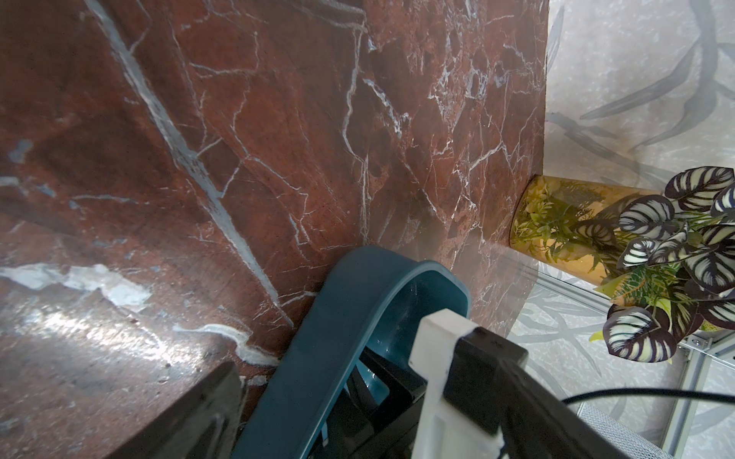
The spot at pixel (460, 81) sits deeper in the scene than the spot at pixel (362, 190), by 4.1 centimeters.
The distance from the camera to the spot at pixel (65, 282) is 10.5 centimeters.
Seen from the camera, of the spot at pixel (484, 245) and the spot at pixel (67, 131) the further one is the spot at pixel (484, 245).
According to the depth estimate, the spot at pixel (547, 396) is 7.2 centimeters from the camera.
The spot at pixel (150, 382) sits 13.8 centimeters from the camera.
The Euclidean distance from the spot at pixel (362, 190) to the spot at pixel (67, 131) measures 15.0 centimeters.
